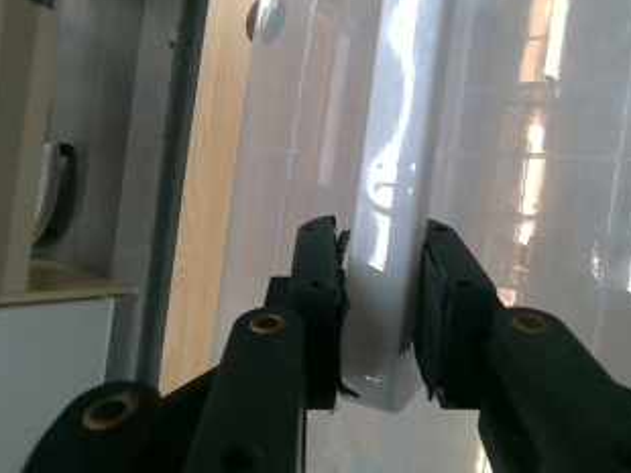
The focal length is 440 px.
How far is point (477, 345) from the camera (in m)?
0.079
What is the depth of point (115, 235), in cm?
153.4
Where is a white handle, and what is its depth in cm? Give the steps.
Pixel: (381, 290)
Edges: (358, 191), (427, 198)
Size in pixels = sqrt((427 - 358)**2 + (198 - 191)**2) = 69 px
Physical size ~ 1.5 cm
Depth = focal length * physical size / size in pixels = 440 * 1.5 / 69 = 9.6 cm
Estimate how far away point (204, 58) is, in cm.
46.2
